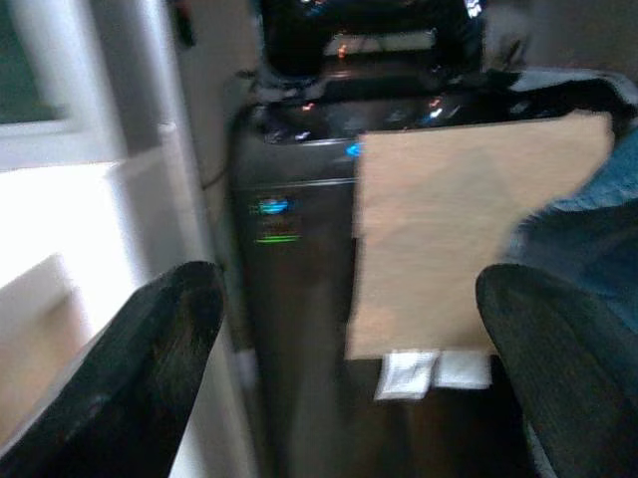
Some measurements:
Tell me how far into the scene the spot at pixel (572, 382) sits, measured from the camera. Report lengths in millimetres. A rough figure will do.

68 millimeters

Does the spot at pixel (554, 354) fall at a range of less than 47 millimeters from the camera?

no

distance the spot at pixel (382, 317) and the spot at pixel (554, 354)
Report lengths in millimetres. A rough figure will do.

393 millimeters

How far is the spot at pixel (38, 229) from me, looking through this camera, in millimetres? A rough figure will do.

281 millimeters

I need the actual distance from the spot at pixel (424, 235) to the spot at pixel (465, 353), not the on-screen one. Report lengths in millimetres. A rough figure will do.

154 millimeters

